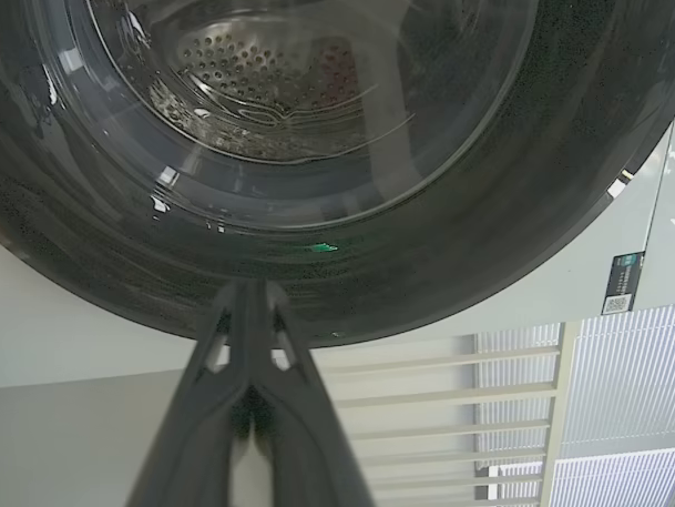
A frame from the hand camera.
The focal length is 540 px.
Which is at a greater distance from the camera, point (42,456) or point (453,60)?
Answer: Point (42,456).
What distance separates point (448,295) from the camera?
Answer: Roughly 16.6 inches from the viewpoint.
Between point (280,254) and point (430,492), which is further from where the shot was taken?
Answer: Farther: point (430,492)
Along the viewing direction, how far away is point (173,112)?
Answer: The camera is 15.9 inches from point (173,112).
